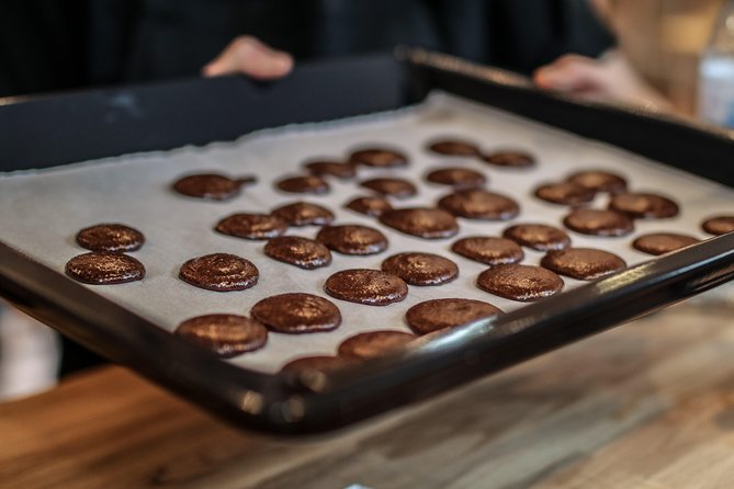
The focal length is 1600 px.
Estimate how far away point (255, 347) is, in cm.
64.6
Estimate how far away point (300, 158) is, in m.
0.872
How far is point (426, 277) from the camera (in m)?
0.724
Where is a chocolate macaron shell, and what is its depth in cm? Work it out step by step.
Position in the image: (447, 314)
Edge pixels: (405, 319), (498, 308)
Size in pixels = √((498 - 405)² + (319 - 308)²) = 94 px
Real size ≈ 4.0 cm
Depth = focal length × real size / size in pixels = 1600 × 4.0 / 94 = 68.1 cm
